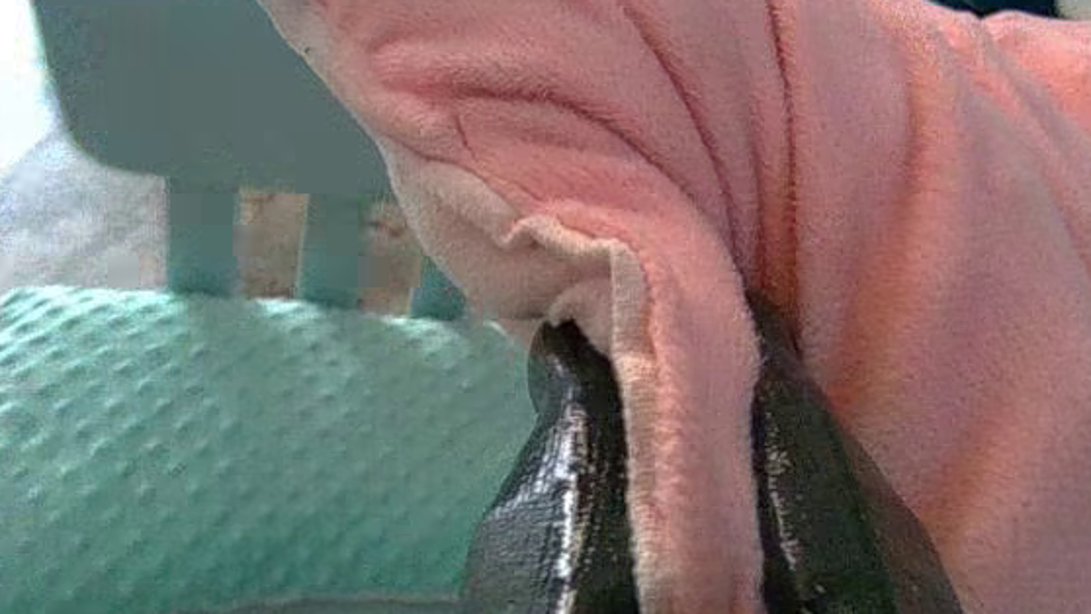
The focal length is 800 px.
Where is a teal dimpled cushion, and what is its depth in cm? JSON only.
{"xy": [192, 454], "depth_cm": 44.4}
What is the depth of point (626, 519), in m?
0.061
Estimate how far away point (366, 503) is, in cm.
47.2
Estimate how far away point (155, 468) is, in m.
0.434
